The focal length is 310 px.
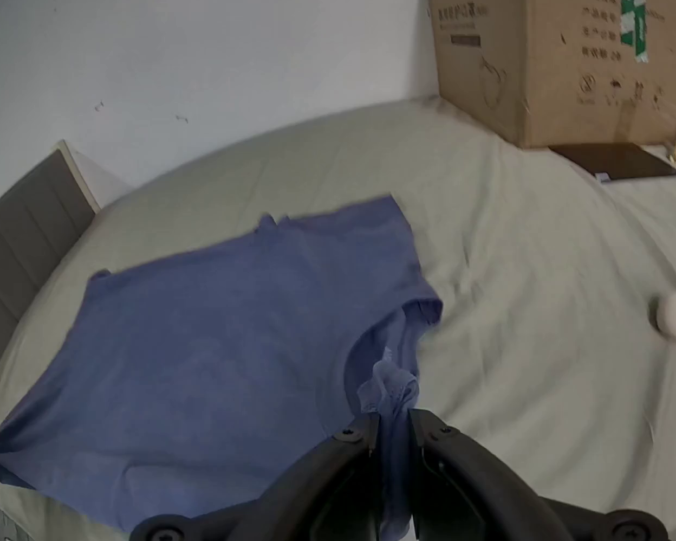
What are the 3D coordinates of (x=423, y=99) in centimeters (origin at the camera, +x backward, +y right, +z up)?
(-91.1, 26.4, 58.2)

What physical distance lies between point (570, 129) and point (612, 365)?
516 millimetres

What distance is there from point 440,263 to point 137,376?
1.229ft

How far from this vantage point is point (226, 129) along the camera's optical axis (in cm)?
102.7

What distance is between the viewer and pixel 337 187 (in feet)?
1.705

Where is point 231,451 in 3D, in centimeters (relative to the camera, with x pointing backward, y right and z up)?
(-21.7, -9.4, -14.4)

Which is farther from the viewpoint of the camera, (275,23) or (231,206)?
(275,23)

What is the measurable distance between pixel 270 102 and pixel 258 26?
0.915ft

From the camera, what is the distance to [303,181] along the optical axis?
1.884ft

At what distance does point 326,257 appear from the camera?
36.1cm

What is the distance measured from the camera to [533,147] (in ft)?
1.617

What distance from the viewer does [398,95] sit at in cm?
97.0

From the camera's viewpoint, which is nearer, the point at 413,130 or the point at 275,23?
the point at 413,130

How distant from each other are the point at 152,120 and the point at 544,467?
1.381m

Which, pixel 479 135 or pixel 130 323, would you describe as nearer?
pixel 130 323

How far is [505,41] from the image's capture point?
16.76 inches

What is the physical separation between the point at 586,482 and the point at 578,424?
0.155 ft

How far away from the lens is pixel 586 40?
32.5cm

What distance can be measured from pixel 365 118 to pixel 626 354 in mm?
849

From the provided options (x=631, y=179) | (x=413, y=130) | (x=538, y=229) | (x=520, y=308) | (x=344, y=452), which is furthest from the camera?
(x=413, y=130)

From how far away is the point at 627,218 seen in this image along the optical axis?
286 millimetres

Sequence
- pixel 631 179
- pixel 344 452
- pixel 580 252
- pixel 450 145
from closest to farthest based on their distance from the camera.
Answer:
pixel 344 452 → pixel 580 252 → pixel 631 179 → pixel 450 145

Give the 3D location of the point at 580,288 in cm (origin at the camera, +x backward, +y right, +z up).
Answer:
(-24.3, 24.3, -1.7)
